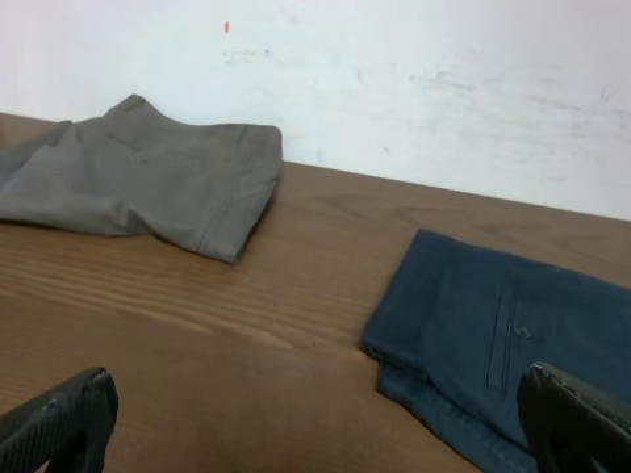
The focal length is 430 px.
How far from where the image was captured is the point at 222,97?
0.583m

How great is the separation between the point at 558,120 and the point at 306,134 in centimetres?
32.7

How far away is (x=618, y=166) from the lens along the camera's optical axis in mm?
561

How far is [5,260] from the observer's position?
1.186 ft

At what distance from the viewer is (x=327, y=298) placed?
1.239ft

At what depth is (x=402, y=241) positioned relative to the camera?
0.475 metres

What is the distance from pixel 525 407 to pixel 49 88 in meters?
0.712

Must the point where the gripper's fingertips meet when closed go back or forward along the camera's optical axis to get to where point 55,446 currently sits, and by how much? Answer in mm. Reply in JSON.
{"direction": "back", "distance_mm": 19}

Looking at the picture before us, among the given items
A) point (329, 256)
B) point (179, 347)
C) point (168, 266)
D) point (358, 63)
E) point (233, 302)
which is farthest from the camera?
point (358, 63)

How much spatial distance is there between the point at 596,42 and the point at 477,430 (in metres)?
0.472

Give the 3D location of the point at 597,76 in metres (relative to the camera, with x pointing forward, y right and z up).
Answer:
(0.511, 0.342, 0.194)

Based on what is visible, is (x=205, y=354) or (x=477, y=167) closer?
(x=205, y=354)

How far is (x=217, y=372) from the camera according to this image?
0.968 ft

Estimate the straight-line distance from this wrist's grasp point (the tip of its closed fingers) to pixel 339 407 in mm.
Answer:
206

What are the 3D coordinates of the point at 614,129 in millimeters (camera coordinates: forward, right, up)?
(538, 382, 137)

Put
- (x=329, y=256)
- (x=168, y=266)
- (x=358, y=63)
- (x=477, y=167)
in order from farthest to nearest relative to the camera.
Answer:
(x=477, y=167), (x=358, y=63), (x=329, y=256), (x=168, y=266)

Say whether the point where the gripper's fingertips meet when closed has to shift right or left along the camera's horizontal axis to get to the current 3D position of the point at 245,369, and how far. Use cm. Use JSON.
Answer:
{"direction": "left", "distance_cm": 4.9}

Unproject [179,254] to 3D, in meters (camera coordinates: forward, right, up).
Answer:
(0.403, -0.128, -0.017)

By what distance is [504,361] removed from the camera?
1.046 ft

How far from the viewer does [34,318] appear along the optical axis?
313 millimetres

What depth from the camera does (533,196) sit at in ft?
1.961

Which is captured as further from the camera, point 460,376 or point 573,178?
point 573,178

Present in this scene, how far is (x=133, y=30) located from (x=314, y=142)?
27.6cm

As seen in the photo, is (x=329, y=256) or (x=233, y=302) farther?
(x=329, y=256)

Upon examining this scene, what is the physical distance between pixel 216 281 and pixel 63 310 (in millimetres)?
118

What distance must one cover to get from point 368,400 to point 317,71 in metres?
0.417

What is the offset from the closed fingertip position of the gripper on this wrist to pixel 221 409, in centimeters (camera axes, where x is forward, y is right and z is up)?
(17.6, -6.0, -7.6)
